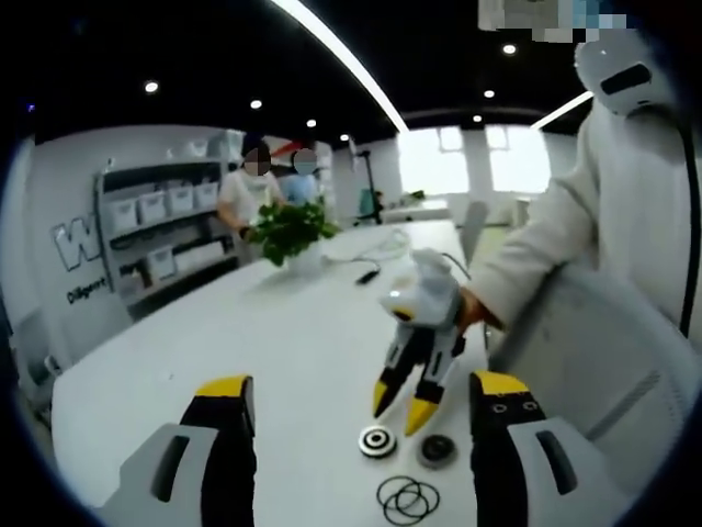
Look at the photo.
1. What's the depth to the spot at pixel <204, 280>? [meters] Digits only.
2.362
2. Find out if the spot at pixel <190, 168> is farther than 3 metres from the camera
no
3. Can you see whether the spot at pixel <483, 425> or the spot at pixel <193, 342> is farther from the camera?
spot at pixel <193, 342>
